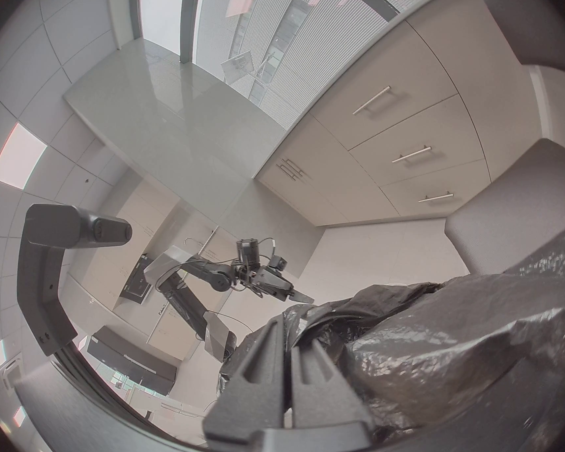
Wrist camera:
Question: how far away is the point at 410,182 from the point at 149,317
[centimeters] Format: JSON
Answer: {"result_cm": 369.0}

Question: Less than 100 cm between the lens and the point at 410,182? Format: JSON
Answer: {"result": true}

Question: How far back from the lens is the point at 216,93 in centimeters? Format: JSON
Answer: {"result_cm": 116.7}

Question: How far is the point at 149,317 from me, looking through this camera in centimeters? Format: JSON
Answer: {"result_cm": 223.9}

